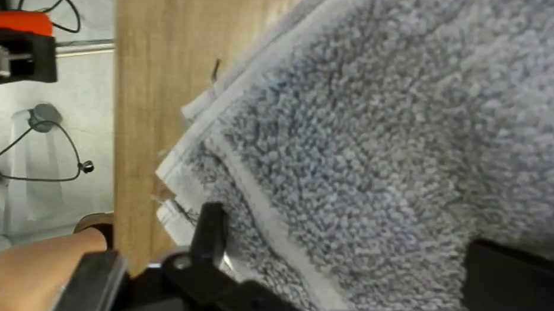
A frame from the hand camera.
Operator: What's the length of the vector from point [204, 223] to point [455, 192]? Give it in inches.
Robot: About 3.0 inches.
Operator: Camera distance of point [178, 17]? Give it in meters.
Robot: It's roughly 0.157 meters from the lens.
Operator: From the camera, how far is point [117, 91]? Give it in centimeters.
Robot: About 17.5 centimeters from the camera.
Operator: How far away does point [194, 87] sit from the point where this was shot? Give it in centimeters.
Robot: The camera is 16.2 centimeters from point [194, 87].
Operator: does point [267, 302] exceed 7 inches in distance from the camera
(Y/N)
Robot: N
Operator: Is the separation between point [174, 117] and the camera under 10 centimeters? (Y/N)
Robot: N
